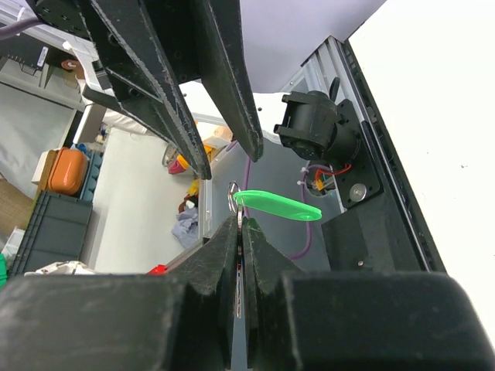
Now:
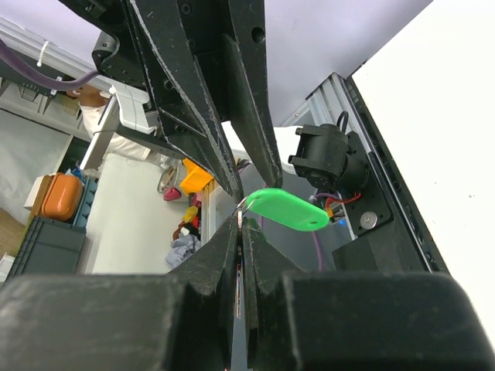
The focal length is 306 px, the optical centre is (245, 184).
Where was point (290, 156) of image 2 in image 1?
[276, 125]
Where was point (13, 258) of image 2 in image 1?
[23, 231]
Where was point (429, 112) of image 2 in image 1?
[426, 77]
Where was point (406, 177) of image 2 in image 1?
[398, 147]
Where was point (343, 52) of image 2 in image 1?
[339, 13]
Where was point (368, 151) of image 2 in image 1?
[361, 120]
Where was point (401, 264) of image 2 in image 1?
[389, 238]
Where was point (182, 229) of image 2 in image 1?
[188, 202]
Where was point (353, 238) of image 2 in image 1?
[342, 211]
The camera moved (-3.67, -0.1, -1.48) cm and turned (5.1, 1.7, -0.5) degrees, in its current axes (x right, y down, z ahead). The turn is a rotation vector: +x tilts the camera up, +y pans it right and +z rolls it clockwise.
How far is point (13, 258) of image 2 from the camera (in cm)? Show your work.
Same point in image 1: (23, 231)
Lens distortion: small
Without the rotation = (23, 231) rotated by (-5.1, -1.7, 0.5) degrees = (4, 259)
Parallax in x = 4 - 13 = -9 px, too small to triangulate
Depth ≈ 179.6 cm
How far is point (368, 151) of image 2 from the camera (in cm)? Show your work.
Same point in image 1: (361, 120)
Lens distortion: small
Without the rotation = (361, 120) rotated by (-5.1, -1.7, 0.5) degrees = (350, 149)
Parallax in x = 350 - 368 = -18 px
Pixels from centre = 350 - 245 = 105 px
Depth = (focal length * move right - pixels from centre * move ahead) / parallax = (306 * (-3.67) - 105 * (-1.48)) / (-18) = (-1123.02 - (-155.4)) / (-18) = -967.62 / (-18) = 53.8 cm
